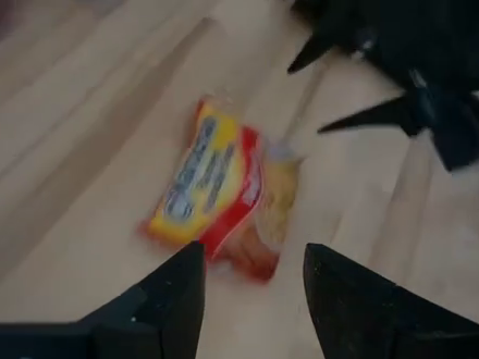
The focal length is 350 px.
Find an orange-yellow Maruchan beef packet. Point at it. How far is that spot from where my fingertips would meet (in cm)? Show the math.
Where the fingertips would meet: at (260, 260), depth ≈ 11.0 cm
Orange-yellow Maruchan beef packet: at (226, 201), depth ≈ 28.6 cm
Forward = object depth - fingertip depth = 28.6 - 11.0 = 17.6 cm
Right of the fingertips ≈ -1.1 cm
Down from the fingertips ≈ -1.7 cm
Straight-line distance = sqrt(forward^2 + right^2 + down^2) = sqrt(17.6^2 + (-1.1)^2 + (-1.7)^2) = 17.7 cm
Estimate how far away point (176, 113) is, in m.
0.314
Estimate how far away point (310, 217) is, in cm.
33.0
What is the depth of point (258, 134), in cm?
33.4
